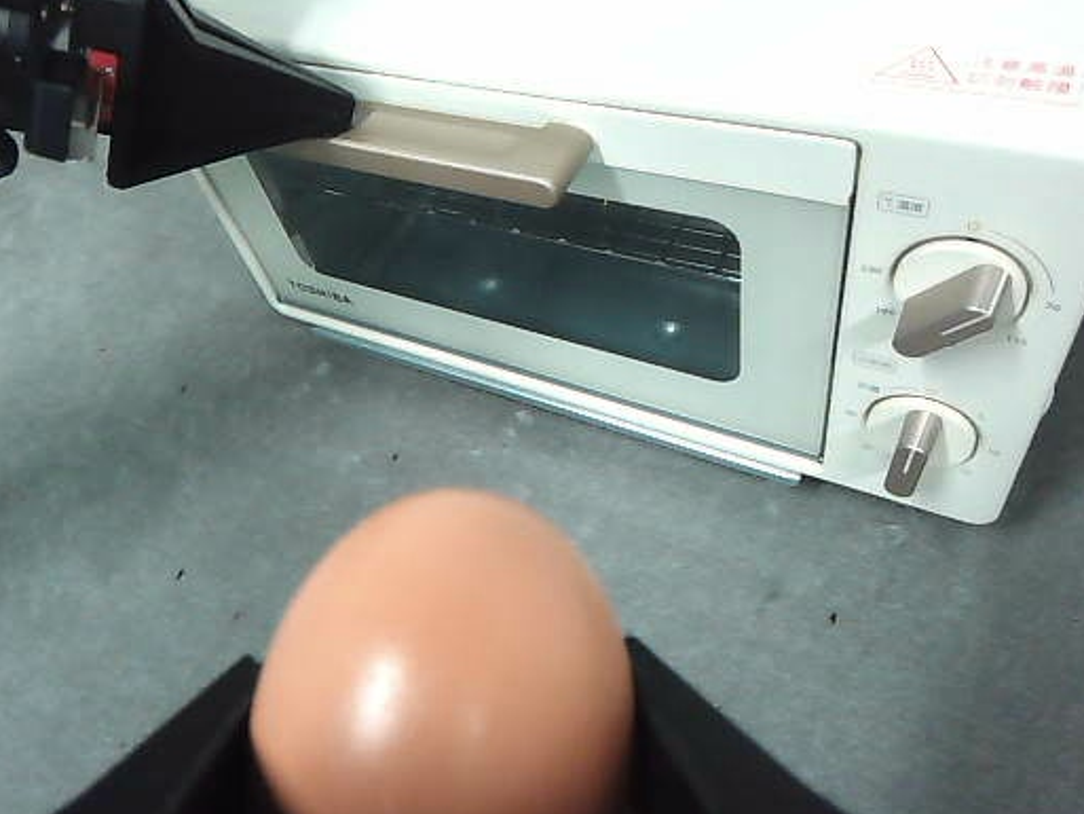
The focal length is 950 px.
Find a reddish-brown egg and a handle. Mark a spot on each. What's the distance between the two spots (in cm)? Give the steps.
Reddish-brown egg: at (440, 728), depth: about 8.8 cm
Handle: at (461, 155), depth: about 31.4 cm
Gap across the image: about 12.3 cm
Depth gap = 31.4 - 8.8 = 22.6 cm
Straight-line distance = sqrt(gap across the image^2 + depth gap^2) = sqrt(12.3^2 + 22.6^2) = 25.7 cm
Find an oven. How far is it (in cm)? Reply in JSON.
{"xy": [588, 51], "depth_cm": 29.9}
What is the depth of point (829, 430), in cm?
36.6
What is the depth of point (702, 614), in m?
0.40
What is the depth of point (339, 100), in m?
0.33
